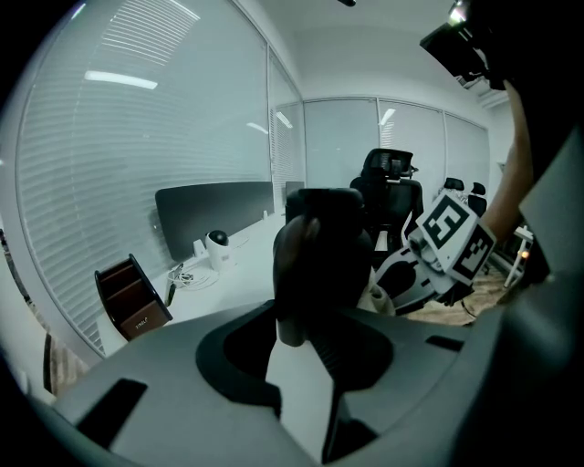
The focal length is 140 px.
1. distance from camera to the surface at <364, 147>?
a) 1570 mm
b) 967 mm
a
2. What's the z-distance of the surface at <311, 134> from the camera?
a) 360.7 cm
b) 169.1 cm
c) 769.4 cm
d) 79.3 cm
b
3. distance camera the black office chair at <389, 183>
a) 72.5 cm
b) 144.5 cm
a
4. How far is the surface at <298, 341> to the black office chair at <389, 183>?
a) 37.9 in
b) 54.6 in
a
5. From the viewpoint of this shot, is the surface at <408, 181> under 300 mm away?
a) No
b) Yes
a
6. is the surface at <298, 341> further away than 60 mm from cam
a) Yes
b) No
a
